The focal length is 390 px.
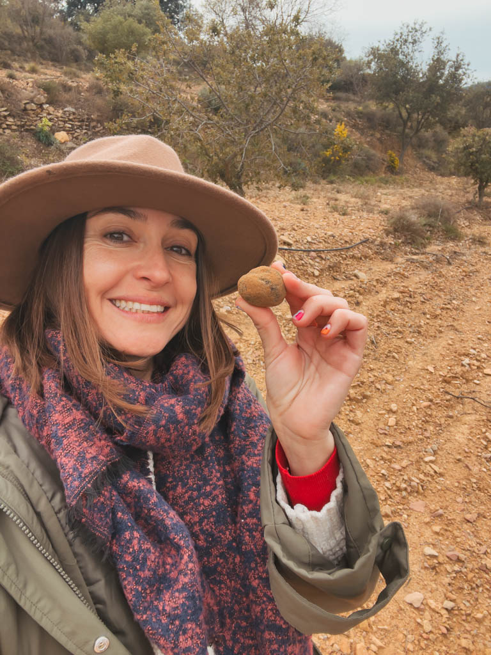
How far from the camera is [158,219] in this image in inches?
47.8

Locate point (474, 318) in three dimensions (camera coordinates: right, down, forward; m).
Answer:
(3.10, -0.12, 5.25)

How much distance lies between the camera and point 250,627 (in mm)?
1262

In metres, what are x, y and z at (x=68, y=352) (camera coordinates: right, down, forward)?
(-0.50, 0.07, 1.09)

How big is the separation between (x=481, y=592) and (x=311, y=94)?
22.5ft

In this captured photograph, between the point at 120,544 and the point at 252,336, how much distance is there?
131 inches

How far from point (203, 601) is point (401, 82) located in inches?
842

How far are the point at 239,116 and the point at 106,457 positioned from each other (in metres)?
6.99

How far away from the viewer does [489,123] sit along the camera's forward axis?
20609 mm

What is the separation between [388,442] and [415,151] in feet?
68.3

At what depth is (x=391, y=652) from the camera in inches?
78.4

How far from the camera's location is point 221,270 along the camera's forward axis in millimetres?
1637

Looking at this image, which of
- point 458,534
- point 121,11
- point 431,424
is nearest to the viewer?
point 458,534

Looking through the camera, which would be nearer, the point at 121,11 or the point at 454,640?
the point at 454,640

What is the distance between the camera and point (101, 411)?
106 cm

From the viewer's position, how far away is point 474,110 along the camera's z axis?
817 inches

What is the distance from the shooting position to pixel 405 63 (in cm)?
1730

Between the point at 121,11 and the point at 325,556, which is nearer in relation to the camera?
the point at 325,556

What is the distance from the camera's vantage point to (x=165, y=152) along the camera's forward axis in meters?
1.23

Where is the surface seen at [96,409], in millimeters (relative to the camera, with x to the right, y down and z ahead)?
(-420, 231, 1093)

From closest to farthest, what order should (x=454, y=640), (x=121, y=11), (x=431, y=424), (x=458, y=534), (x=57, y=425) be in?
(x=57, y=425) < (x=454, y=640) < (x=458, y=534) < (x=431, y=424) < (x=121, y=11)

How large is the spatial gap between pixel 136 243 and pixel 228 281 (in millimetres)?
582

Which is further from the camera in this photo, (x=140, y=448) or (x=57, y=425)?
(x=140, y=448)
